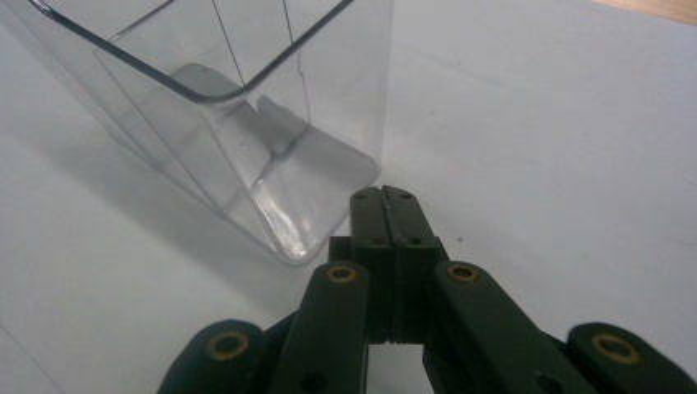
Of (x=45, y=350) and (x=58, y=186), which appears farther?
(x=58, y=186)

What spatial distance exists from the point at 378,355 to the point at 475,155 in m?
0.09

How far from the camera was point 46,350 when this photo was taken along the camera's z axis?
0.12m

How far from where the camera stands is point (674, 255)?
132 mm

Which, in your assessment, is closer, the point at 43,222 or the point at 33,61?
the point at 43,222

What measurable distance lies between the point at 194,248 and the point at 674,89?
0.771ft

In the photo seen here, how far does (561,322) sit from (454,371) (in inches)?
3.22

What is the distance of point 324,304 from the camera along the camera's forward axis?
0.06 m

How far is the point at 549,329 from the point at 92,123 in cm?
22.2

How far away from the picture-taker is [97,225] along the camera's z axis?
0.491 ft

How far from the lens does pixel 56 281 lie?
0.452ft

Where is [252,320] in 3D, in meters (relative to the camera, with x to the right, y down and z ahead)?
(-0.034, 0.044, 0.127)

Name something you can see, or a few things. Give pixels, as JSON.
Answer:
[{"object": "box", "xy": [239, 123]}]

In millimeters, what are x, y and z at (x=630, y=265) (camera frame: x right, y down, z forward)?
(105, 25, 131)

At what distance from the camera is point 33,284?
0.451ft

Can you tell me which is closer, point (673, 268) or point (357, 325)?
point (357, 325)

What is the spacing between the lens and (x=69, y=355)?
0.407 feet

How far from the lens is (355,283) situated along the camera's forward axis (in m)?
0.07
